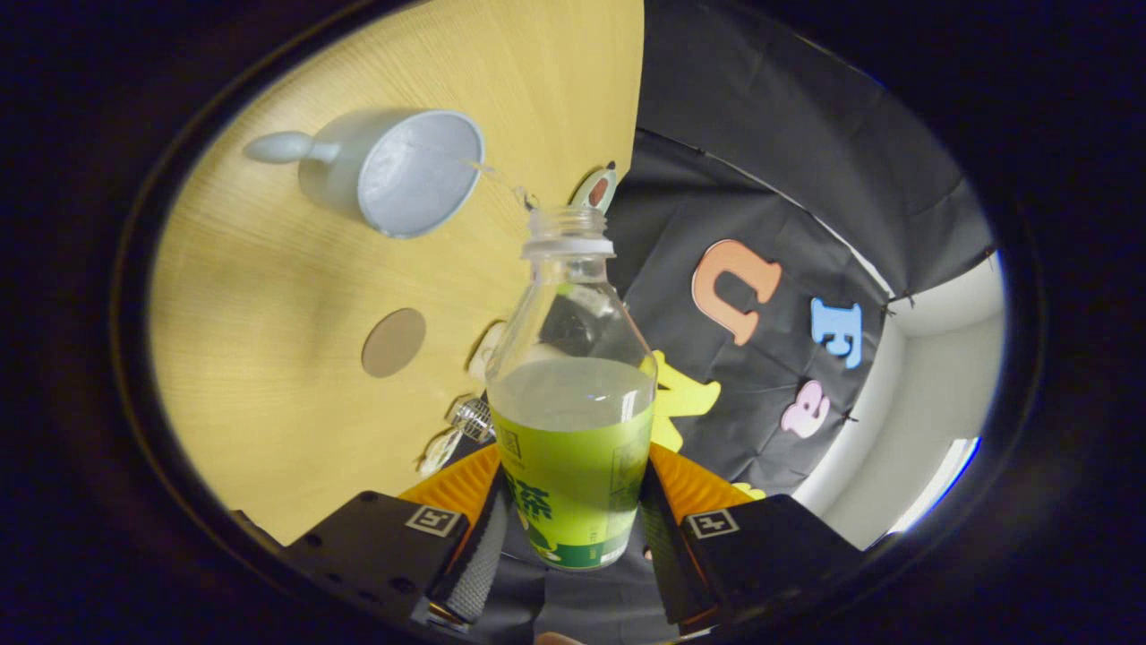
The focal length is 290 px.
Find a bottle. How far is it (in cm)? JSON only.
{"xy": [570, 373], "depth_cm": 9.7}
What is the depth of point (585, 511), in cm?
9.9
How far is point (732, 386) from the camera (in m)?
0.81
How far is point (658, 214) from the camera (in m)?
0.76
